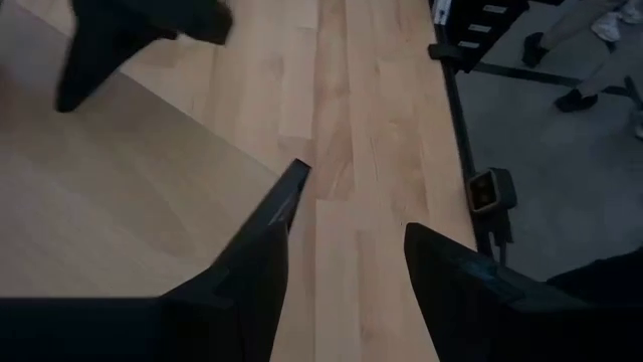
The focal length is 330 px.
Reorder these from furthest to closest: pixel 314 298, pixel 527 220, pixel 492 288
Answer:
1. pixel 527 220
2. pixel 314 298
3. pixel 492 288

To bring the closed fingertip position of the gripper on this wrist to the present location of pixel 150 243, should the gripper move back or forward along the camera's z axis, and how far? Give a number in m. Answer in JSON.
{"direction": "forward", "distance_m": 0.077}

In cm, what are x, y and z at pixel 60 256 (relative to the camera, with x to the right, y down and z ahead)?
(-14.4, 4.0, 17.6)

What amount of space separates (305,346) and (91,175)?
0.231 metres

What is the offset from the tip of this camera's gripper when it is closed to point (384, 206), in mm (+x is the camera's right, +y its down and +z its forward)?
(62, 7, 276)

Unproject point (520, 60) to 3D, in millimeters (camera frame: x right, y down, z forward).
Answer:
(1077, -673, 1758)

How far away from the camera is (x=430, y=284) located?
3.47 inches

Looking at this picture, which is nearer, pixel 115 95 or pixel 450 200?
pixel 115 95

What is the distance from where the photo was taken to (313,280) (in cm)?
33.4

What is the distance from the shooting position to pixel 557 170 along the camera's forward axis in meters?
1.488

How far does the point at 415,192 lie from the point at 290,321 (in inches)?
8.23

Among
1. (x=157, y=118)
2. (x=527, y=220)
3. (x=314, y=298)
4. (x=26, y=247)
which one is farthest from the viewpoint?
(x=527, y=220)

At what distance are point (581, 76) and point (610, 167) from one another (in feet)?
1.875

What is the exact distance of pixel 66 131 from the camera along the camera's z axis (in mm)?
204

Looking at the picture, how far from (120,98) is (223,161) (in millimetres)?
85

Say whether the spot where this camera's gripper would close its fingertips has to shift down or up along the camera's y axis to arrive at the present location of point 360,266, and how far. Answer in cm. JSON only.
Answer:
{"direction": "down", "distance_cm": 7.0}

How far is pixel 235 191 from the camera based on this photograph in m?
0.208

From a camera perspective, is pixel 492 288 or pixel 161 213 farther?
pixel 161 213

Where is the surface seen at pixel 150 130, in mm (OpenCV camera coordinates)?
(-115, -36, 214)

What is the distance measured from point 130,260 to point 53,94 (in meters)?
0.127

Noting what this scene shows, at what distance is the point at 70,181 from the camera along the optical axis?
0.192 m

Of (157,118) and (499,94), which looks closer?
(157,118)

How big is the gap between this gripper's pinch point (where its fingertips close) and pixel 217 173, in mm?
131

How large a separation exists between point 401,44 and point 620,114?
192.9cm

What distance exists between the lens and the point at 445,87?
48.4 cm

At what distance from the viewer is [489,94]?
160.8 centimetres

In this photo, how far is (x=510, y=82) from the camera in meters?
1.671
